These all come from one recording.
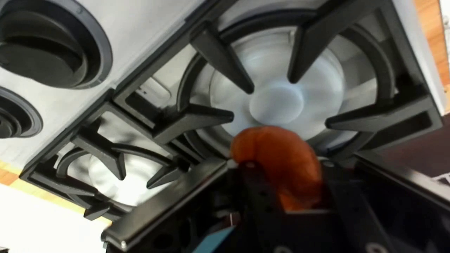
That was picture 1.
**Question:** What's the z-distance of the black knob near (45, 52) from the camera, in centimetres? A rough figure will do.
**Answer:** 13cm

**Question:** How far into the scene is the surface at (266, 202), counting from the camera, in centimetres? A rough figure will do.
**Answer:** 9cm

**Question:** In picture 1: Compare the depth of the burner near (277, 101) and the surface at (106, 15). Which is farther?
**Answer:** the burner near (277, 101)

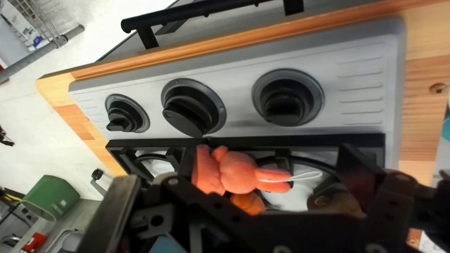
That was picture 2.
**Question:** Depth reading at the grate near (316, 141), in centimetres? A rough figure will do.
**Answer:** 19cm

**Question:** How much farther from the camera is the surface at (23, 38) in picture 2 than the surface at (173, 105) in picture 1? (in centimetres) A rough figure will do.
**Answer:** 71cm

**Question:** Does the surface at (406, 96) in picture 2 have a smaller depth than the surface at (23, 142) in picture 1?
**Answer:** yes

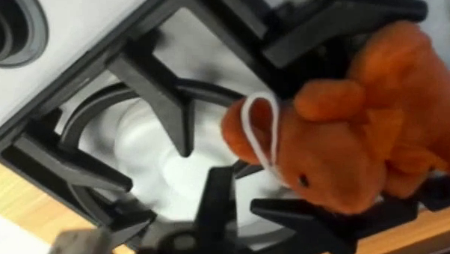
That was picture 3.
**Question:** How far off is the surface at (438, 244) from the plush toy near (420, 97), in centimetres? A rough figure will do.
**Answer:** 15cm

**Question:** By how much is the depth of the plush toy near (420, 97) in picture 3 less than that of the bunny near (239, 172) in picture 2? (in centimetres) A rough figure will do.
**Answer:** 6cm

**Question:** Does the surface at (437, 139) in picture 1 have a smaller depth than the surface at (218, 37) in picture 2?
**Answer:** no

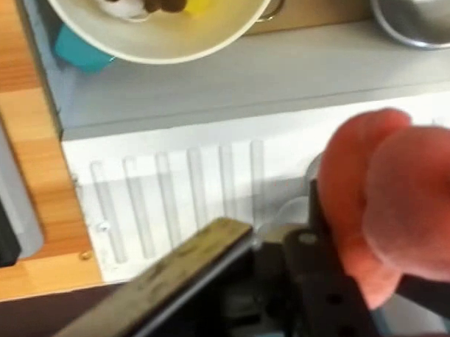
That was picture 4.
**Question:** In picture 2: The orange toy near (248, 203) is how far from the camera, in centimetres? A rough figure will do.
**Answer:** 24cm

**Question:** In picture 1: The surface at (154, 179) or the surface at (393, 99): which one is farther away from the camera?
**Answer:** the surface at (154, 179)

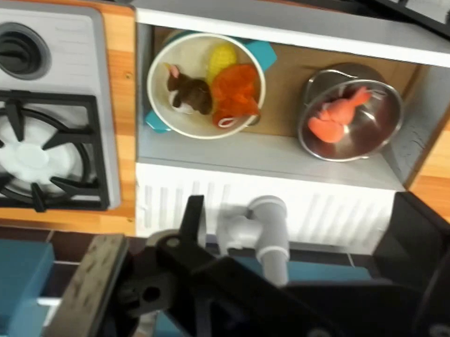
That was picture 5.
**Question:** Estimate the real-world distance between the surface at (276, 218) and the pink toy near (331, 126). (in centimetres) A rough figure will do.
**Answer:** 13cm

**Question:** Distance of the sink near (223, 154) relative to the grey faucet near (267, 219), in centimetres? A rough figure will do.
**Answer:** 10cm

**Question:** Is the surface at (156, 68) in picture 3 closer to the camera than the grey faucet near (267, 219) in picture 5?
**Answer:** yes

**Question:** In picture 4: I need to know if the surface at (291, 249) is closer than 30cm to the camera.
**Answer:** yes

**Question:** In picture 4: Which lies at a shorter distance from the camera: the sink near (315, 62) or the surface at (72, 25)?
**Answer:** the surface at (72, 25)

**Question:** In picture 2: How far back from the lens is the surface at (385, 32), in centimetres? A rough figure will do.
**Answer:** 14cm

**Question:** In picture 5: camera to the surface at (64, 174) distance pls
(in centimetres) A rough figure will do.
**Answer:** 37cm

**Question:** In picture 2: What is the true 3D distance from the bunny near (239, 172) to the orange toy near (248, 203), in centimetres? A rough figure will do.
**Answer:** 5cm

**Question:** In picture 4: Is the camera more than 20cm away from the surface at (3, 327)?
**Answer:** yes

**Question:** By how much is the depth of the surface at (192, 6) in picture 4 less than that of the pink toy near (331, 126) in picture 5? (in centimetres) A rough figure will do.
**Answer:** 11cm

